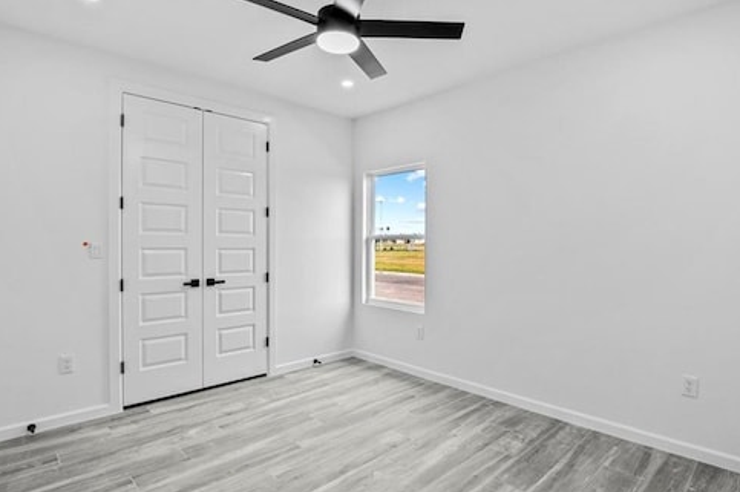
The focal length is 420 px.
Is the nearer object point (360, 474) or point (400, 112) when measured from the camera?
point (360, 474)

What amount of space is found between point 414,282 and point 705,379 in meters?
2.55

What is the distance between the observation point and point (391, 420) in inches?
128

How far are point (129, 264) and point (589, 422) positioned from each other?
3.72m

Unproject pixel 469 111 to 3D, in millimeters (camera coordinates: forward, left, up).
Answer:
(3842, -913, 1236)

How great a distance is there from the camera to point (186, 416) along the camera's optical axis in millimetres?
3330

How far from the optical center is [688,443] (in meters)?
2.65

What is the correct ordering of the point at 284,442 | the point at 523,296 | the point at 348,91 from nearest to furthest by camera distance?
the point at 284,442
the point at 523,296
the point at 348,91

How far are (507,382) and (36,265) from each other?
371cm

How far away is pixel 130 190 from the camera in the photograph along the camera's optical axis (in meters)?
3.44

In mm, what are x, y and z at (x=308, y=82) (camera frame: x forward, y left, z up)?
(3870, 560, 1508)

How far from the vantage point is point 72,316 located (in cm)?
319

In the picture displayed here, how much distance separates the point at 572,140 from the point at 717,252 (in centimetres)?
119

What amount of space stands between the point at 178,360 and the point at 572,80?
12.9ft

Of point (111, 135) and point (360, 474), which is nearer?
point (360, 474)

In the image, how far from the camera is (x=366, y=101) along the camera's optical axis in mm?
4404

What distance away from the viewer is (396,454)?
8.97 ft

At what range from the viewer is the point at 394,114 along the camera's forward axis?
4.56m

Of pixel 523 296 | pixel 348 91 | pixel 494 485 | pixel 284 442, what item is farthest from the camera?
pixel 348 91

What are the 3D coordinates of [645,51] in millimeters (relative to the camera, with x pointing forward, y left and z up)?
(2785, -1846, 1303)

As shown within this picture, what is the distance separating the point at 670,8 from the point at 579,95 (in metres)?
0.71

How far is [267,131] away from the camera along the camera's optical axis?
168 inches
